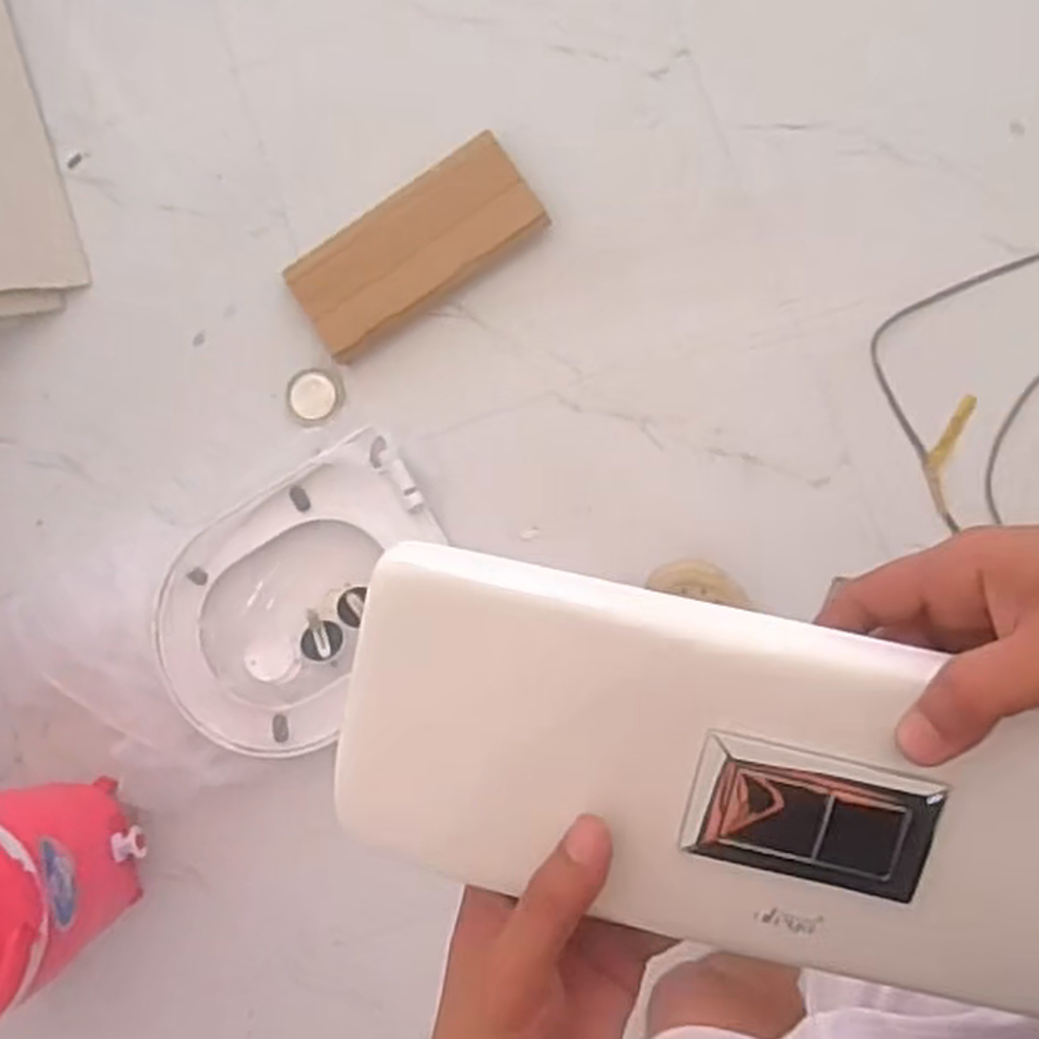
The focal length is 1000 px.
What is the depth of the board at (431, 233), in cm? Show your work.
Edges: (310, 322), (521, 175)
Real size: about 34.6 cm
Size in the image = sqrt((521 - 310)^2 + (322 - 175)^2) = 257 px
Distance from the camera = focal length * real size / size in the image = 1000 * 34.6 / 257 = 134.6 cm
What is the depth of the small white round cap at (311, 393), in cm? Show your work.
Edges: (285, 396), (344, 396)
Real size: about 8.1 cm
Size in the image = 344 - 285 = 59 px
Distance from the camera = focal length * real size / size in the image = 1000 * 8.1 / 59 = 137.3 cm
